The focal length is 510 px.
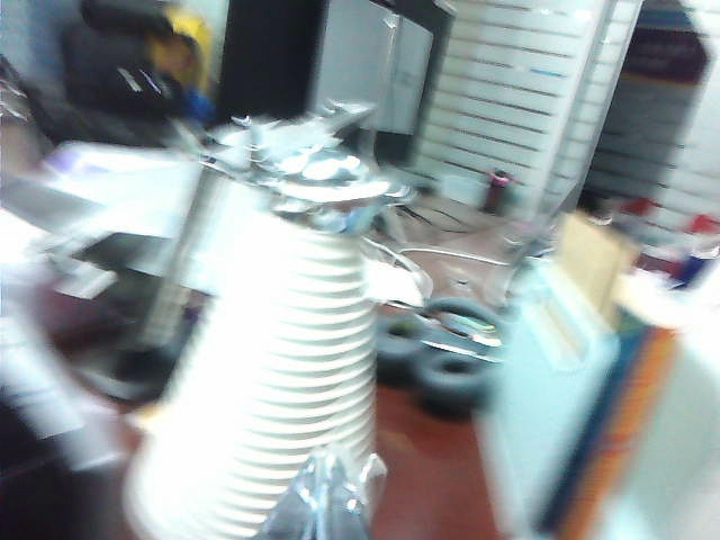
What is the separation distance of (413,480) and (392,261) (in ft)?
1.69

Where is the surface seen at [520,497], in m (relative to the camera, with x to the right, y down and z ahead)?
(0.122, 0.183, 0.414)

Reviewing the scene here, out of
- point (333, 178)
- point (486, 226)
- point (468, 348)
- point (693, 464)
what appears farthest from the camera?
point (486, 226)

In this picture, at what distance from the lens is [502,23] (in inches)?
67.09

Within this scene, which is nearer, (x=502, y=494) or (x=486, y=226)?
(x=502, y=494)

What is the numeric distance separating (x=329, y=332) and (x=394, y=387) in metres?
0.30

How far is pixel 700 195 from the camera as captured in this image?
4.847 ft

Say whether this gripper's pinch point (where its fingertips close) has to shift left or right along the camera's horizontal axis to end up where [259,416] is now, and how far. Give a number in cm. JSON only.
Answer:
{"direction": "left", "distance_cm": 5.5}

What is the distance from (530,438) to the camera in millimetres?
416

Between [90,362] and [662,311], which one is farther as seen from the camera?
[90,362]

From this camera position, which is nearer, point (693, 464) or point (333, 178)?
point (333, 178)

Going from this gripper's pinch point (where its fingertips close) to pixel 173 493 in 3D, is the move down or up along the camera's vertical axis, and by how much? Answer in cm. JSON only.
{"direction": "down", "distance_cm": 10.1}

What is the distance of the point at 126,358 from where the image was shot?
496 mm

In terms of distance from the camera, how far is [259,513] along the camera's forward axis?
12.32 inches

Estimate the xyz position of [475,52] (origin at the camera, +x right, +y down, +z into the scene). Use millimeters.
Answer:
(366, -758, 1776)

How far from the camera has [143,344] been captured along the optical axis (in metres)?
0.48

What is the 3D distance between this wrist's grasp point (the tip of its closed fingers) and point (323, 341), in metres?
0.20

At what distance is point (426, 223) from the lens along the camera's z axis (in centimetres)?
124.6

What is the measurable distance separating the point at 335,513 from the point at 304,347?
216 mm

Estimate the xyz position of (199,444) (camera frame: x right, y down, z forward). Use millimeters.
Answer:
(-103, 105, 311)

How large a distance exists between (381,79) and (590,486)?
906mm

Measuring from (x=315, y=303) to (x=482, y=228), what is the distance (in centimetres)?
111.1

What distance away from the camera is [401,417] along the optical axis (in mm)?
531

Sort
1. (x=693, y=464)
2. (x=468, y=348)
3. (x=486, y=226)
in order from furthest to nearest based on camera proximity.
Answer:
(x=486, y=226) > (x=468, y=348) > (x=693, y=464)

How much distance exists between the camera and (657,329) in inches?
12.77

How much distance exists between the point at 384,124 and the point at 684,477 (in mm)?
929

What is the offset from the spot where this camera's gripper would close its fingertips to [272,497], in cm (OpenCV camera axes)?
(-4.9, 10.0, 21.6)
